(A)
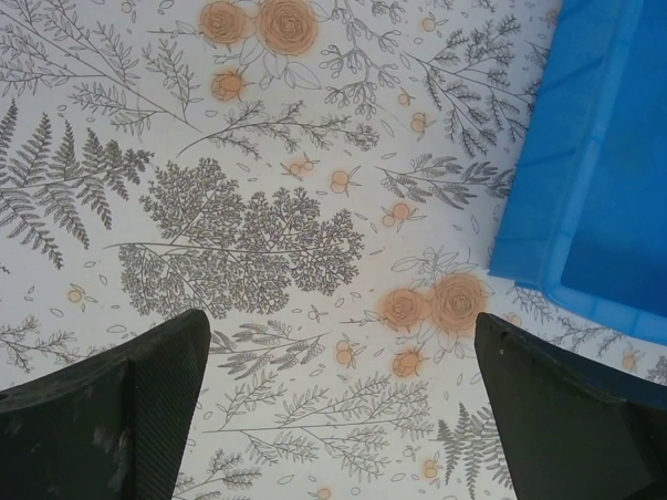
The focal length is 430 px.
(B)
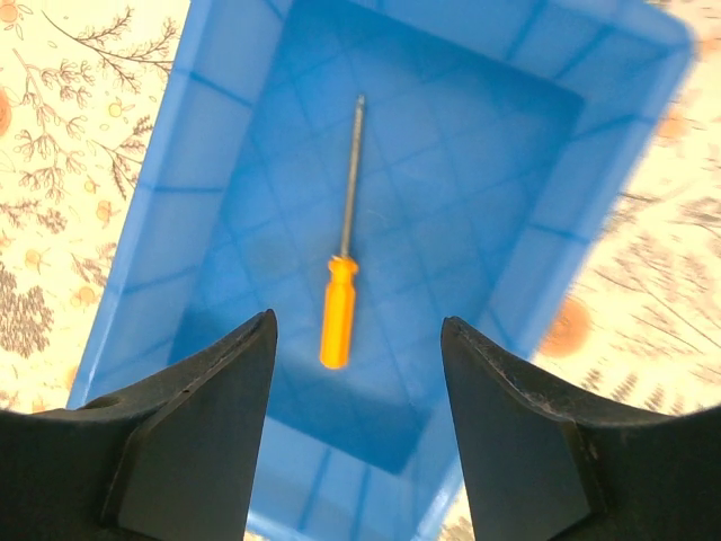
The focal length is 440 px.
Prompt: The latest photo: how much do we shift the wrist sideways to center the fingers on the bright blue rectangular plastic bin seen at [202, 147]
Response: Left: 8.3cm.

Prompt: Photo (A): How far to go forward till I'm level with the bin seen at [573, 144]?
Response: 13.5cm.

